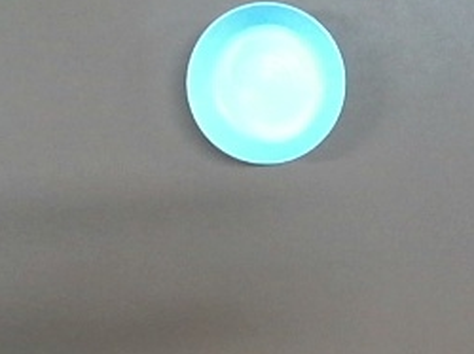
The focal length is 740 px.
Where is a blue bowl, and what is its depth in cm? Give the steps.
Location: (268, 84)
Edges: (254, 164), (277, 2)
Span in the image = sqrt((277 - 254)**2 + (164 - 2)**2) = 164 px
True span ~ 12.4 cm
Distance from the camera = focal length * true span / span in the image = 740 * 12.4 / 164 = 56.0 cm
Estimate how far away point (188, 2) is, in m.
0.581
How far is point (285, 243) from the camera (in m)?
0.622
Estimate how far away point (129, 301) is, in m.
0.640
